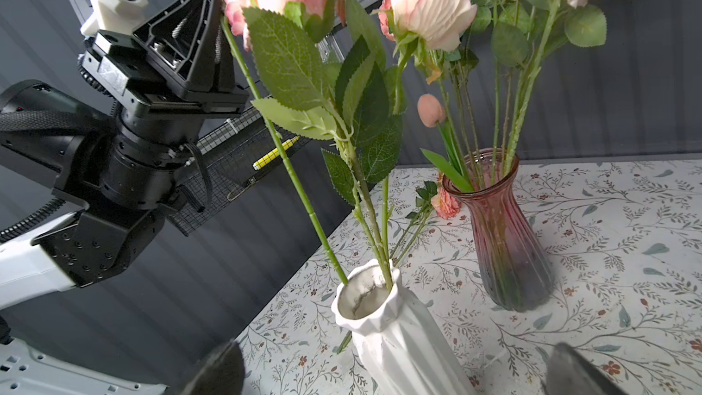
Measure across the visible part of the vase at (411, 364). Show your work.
True span ≈ 7.5 cm
Edge pixels: (379, 385), (447, 342)
Span in pixels = √((447 − 379)² + (385 − 342)²) = 80 px
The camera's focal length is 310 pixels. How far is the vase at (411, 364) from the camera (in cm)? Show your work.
Depth = focal length × true span / span in pixels = 310 × 7.5 / 80 = 29.1 cm
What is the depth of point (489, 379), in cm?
40.9
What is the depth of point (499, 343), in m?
0.440
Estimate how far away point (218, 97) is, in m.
0.266
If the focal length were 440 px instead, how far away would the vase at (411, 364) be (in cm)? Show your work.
Depth = focal length × true span / span in pixels = 440 × 7.5 / 80 = 41.2 cm
